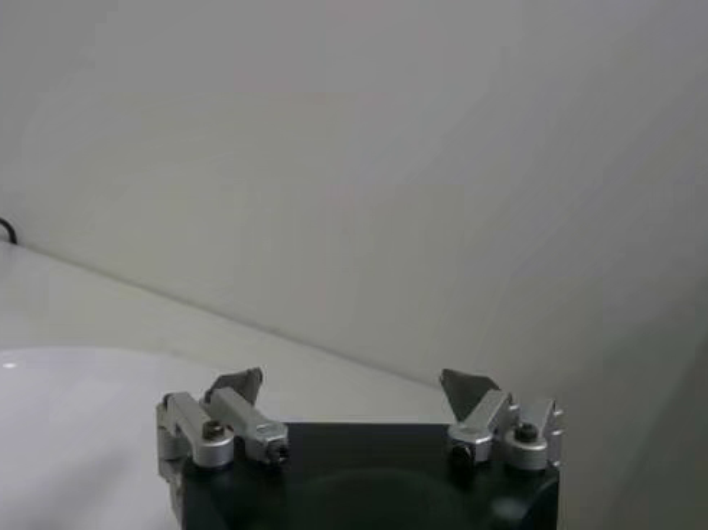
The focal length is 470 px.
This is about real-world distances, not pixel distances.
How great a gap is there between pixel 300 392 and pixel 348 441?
0.30 m

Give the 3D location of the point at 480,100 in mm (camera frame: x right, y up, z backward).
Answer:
(131, 172, -499)

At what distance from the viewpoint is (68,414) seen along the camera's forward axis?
0.30 metres

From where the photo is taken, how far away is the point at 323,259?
545mm

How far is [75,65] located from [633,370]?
72.6 centimetres

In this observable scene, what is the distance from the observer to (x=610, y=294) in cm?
52.5

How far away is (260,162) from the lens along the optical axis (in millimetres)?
531

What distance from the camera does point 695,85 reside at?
48.1 centimetres

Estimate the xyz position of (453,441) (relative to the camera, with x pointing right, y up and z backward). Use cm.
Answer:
(3.2, -5.7, -15.3)

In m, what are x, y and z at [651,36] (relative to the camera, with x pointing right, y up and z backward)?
(0.291, 0.224, -0.476)

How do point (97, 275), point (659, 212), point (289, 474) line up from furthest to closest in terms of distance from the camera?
point (97, 275)
point (659, 212)
point (289, 474)

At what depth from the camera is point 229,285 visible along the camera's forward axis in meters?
0.56

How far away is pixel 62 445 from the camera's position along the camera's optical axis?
0.28m

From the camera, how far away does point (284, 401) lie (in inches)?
16.71

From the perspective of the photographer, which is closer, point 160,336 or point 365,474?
point 365,474

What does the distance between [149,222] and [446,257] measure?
13.84 inches

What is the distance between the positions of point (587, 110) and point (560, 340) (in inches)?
9.77

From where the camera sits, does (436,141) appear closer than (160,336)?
No

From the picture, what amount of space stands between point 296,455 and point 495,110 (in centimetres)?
44.7

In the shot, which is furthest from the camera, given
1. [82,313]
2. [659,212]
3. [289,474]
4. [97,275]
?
[97,275]

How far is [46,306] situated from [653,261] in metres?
0.63

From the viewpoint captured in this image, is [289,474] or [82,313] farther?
[82,313]

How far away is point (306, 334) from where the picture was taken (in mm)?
564
